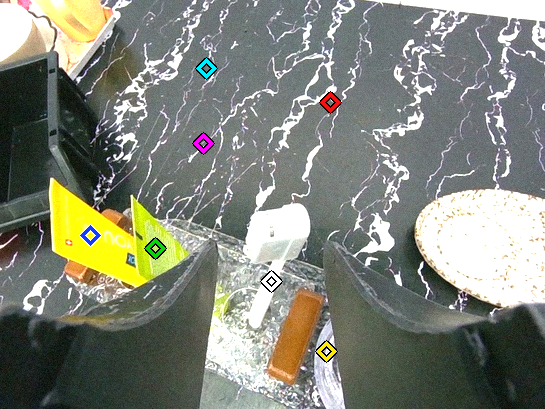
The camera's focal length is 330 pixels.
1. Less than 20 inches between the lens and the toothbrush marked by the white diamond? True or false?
True
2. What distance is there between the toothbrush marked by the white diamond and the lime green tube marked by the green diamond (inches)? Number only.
2.6
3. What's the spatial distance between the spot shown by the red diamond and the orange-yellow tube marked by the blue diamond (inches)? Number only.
12.1
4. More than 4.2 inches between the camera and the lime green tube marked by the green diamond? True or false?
True
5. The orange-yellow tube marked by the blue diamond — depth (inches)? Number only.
7.7
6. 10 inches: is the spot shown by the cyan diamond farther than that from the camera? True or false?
True
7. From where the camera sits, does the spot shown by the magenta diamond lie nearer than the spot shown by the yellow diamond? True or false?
False
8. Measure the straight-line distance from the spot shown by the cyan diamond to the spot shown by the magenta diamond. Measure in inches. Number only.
4.9
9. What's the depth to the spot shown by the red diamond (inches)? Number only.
15.9
